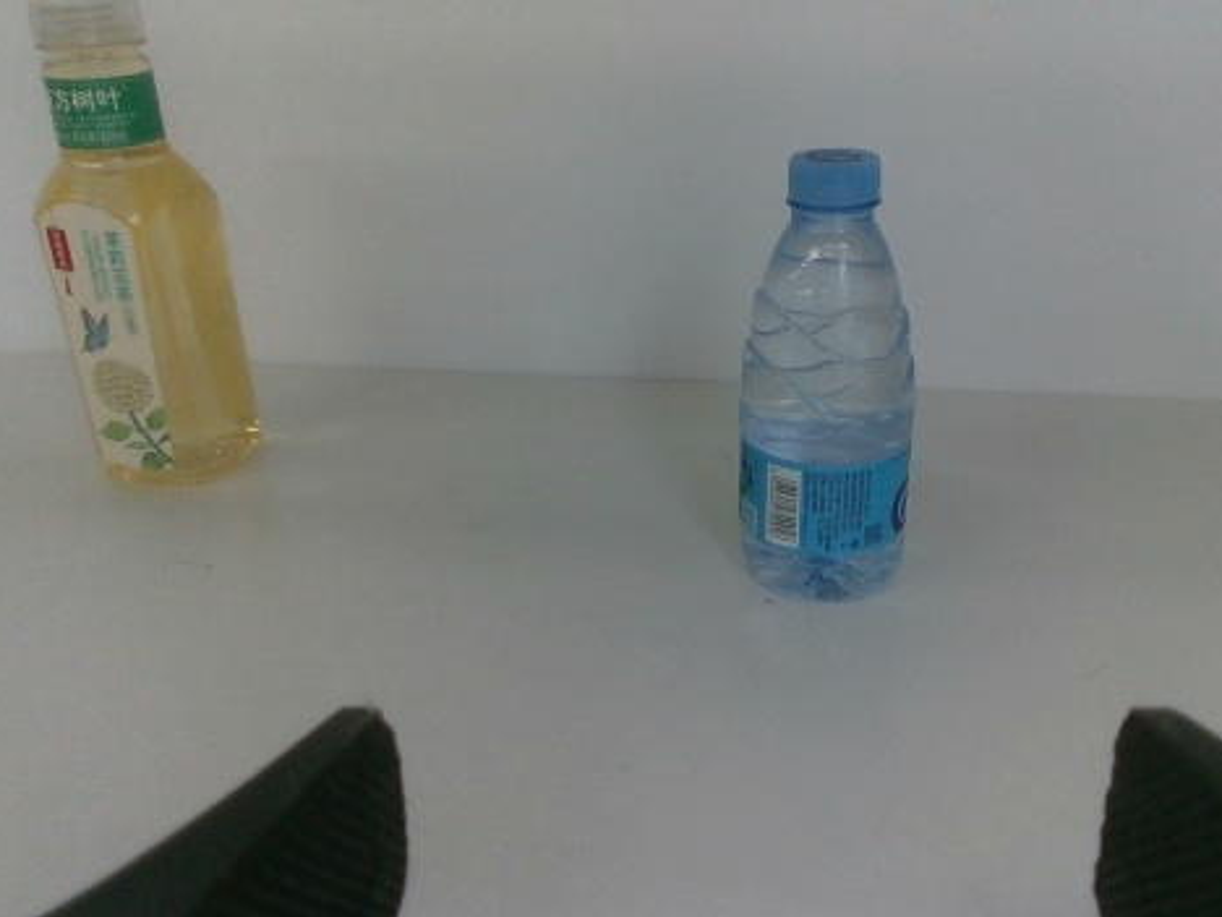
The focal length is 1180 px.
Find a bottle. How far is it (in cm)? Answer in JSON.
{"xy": [829, 351], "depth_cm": 40.8}
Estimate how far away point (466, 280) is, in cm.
64.8
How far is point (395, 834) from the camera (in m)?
0.115
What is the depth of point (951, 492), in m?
0.532
